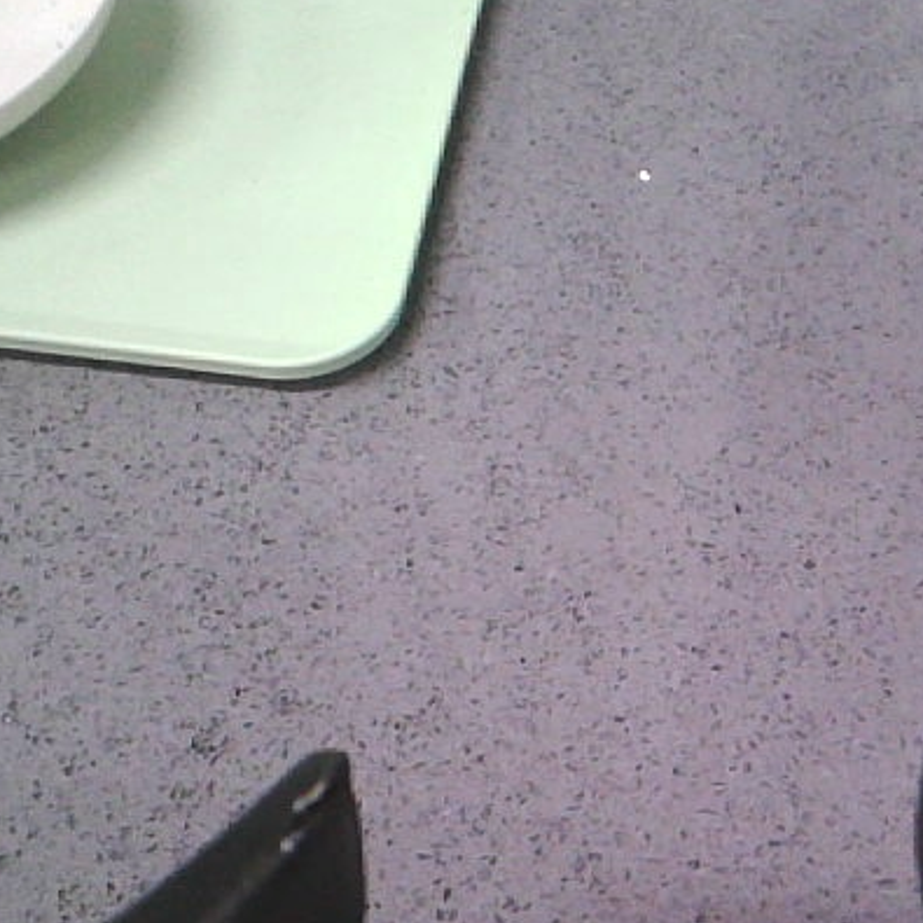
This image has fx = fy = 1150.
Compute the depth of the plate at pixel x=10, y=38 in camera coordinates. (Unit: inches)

15.8 in

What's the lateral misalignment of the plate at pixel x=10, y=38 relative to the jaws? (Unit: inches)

left: 8.6 in

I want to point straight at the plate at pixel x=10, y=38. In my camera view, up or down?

up

